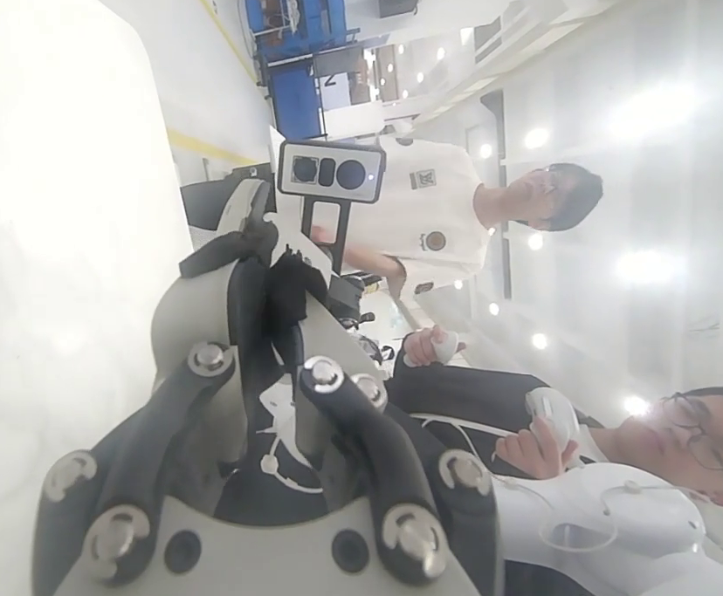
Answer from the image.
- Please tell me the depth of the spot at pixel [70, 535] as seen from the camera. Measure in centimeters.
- Roughly 5.6 cm from the viewpoint.
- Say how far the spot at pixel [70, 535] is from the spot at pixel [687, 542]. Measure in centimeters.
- Straight line: 60.7 cm.
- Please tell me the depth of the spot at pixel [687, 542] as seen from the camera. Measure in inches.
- Depth: 19.6 in.
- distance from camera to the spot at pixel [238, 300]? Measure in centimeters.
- The depth is 10.7 cm.
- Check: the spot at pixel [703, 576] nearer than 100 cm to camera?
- Yes
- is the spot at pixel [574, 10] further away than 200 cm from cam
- Yes
